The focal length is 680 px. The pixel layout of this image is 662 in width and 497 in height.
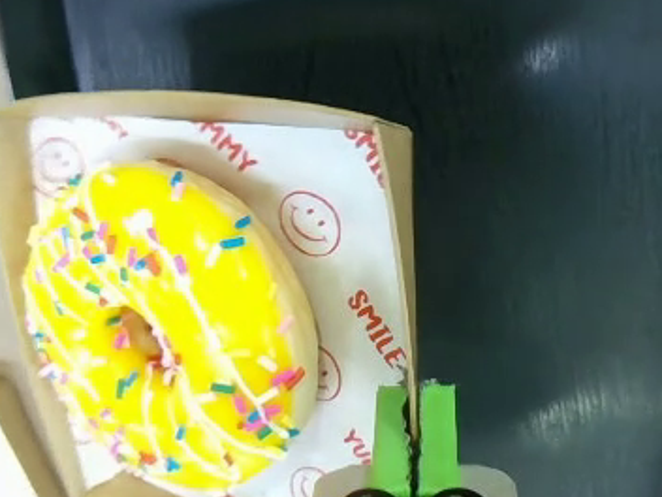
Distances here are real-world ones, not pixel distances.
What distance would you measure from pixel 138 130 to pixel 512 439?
0.22 meters

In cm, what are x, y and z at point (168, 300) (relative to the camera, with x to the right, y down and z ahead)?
(-3.7, 1.2, 15.2)

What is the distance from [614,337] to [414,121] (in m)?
0.12

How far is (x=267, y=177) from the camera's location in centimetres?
15.1

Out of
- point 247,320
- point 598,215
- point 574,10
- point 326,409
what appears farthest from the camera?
point 598,215

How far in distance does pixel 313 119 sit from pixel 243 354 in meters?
0.05

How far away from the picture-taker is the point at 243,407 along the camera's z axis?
0.507ft

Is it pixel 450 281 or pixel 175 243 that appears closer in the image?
pixel 175 243

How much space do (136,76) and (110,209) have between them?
0.12 meters

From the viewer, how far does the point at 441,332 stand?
10.99 inches

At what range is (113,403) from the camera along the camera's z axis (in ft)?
0.57

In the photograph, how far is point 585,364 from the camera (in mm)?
274

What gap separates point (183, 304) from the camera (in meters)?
0.15

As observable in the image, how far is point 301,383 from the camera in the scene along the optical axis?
0.15 meters

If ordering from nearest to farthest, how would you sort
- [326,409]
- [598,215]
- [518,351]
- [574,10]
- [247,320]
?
[247,320]
[326,409]
[574,10]
[598,215]
[518,351]

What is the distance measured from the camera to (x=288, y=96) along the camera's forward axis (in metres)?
0.25

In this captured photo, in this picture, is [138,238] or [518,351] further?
[518,351]

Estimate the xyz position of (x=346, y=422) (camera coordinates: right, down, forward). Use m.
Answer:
(0.004, 0.044, 0.171)

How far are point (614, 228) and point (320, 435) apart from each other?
14.4 cm

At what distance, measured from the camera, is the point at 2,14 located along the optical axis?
0.751ft

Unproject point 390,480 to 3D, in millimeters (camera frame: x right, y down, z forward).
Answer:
(10, 40, 113)

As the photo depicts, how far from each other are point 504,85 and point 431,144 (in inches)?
1.36
